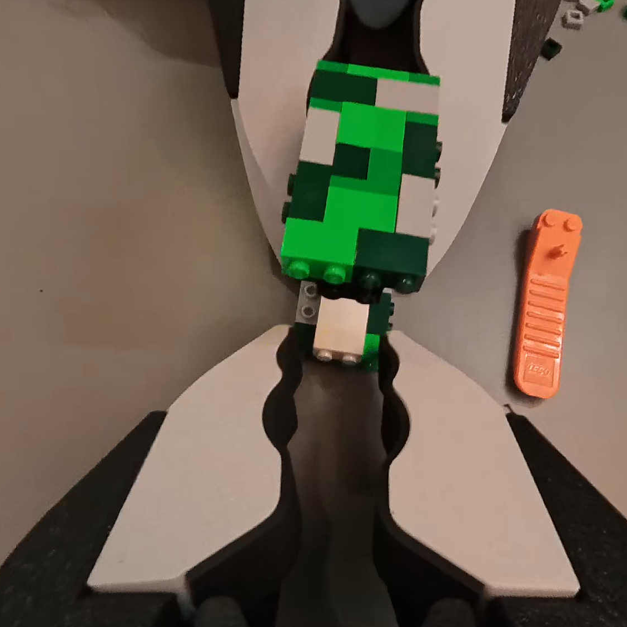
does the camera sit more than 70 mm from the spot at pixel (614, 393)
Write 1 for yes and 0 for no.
1
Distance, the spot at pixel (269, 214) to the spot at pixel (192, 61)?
Somewhere around 105 mm.
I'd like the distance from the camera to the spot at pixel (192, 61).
Estimated at 216 mm.
